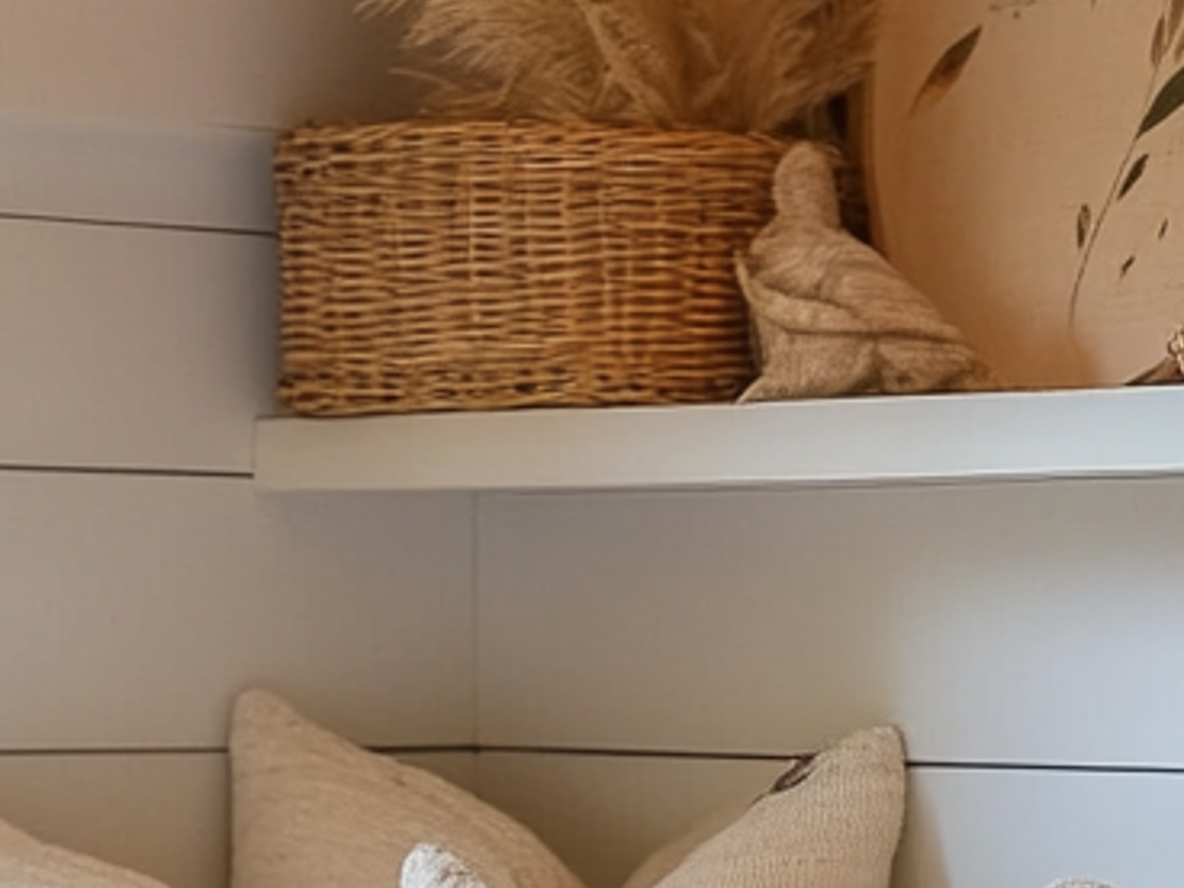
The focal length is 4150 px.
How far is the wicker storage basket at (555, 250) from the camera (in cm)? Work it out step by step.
Endpoints: (276, 212), (771, 206)
Physical span ≈ 31.7 cm
Apparent span = √((771 − 276)² + (212 − 206)²) = 495 px
Distance from the camera = focal length × physical span / apparent span = 4150 × 31.7 / 495 = 265.8 cm
